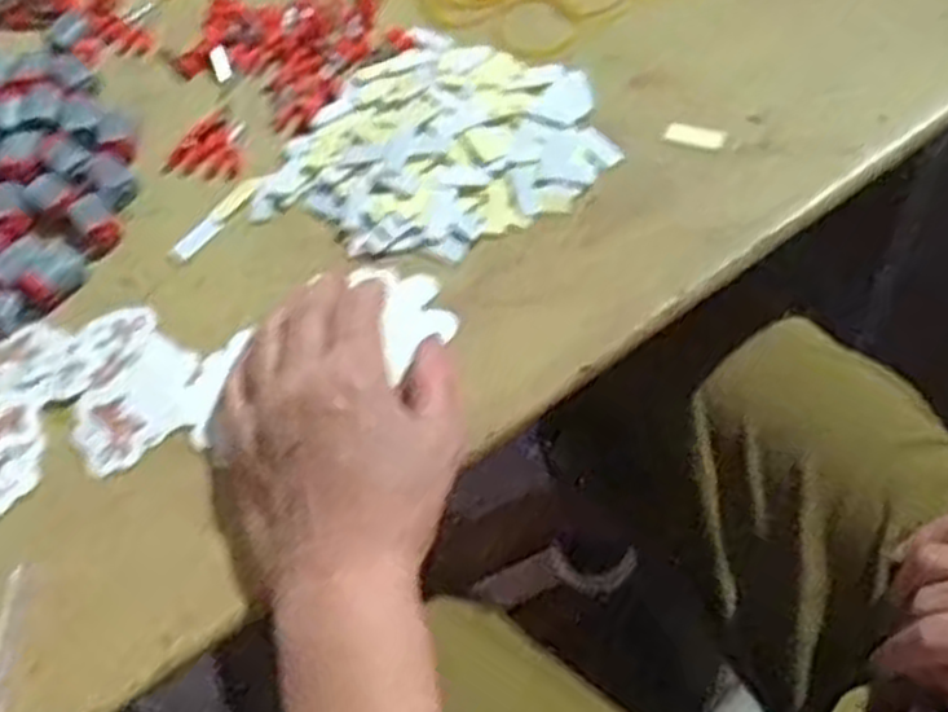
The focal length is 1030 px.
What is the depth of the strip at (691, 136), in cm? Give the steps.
Edge pixels: (664, 131), (725, 142)
Real size: about 3.3 cm
Apparent size = sqrt((725 - 664)^2 + (142 - 131)^2) = 62 px
Depth = focal length * real size / apparent size = 1030 * 3.3 / 62 = 54.8 cm
